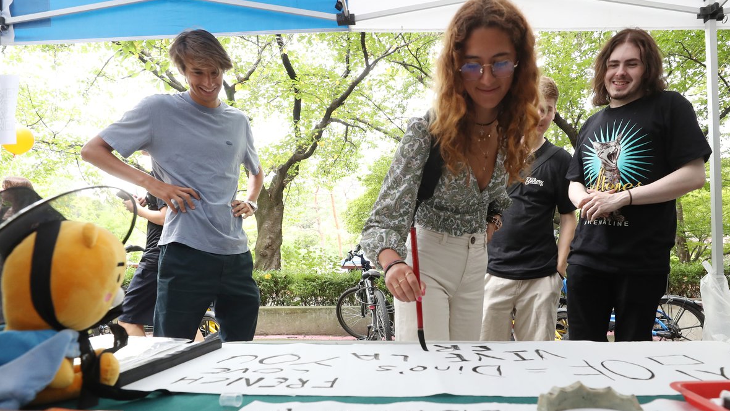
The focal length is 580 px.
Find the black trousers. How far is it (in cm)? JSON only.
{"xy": [610, 299], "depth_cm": 179.3}
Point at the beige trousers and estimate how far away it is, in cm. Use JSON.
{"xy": [446, 288], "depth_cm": 155.4}
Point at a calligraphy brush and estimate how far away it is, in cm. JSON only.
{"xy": [418, 298], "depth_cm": 125.0}
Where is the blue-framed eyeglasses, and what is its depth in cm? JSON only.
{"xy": [495, 69], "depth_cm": 137.9}
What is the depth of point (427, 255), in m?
1.52
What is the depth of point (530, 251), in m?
2.13
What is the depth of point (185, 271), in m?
1.71
